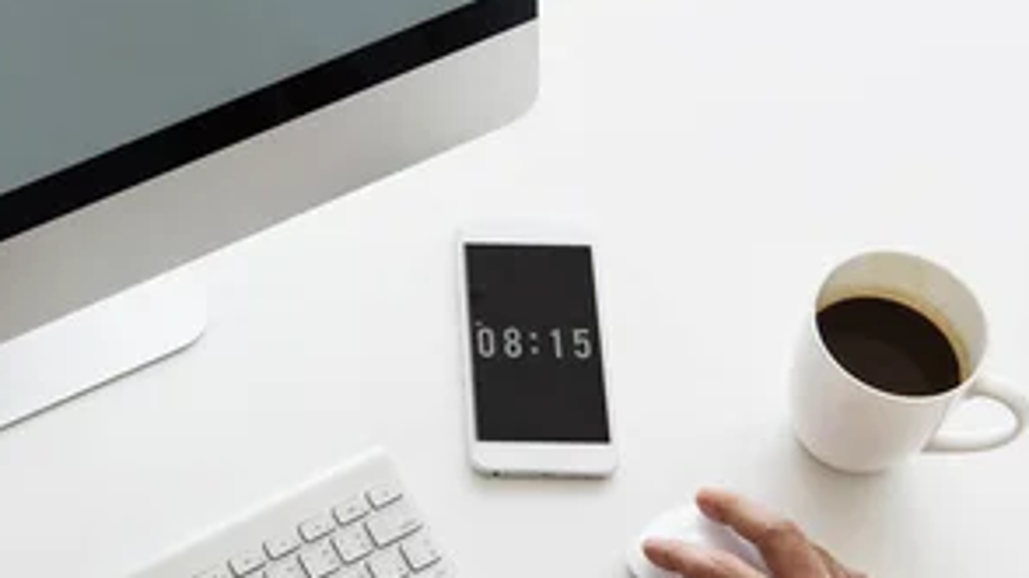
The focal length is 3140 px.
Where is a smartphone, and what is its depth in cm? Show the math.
Position in the image: (533, 355)
Opposite edges: (516, 225), (554, 474)
Size in pixels = sqrt((554 - 516)^2 + (474 - 225)^2) = 252 px
True size: about 12.7 cm
Depth = focal length * true size / size in pixels = 3140 * 12.7 / 252 = 158.2 cm
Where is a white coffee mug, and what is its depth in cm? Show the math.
Position in the image: (887, 415)
Opposite edges: (817, 457), (967, 289)
Size in pixels = sqrt((967 - 817)^2 + (457 - 289)^2) = 225 px
True size: about 10.9 cm
Depth = focal length * true size / size in pixels = 3140 * 10.9 / 225 = 152.1 cm
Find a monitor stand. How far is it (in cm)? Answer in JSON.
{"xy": [54, 362], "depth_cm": 156.6}
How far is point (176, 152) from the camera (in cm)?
144.4
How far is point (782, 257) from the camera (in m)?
1.629
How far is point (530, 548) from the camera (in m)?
1.517
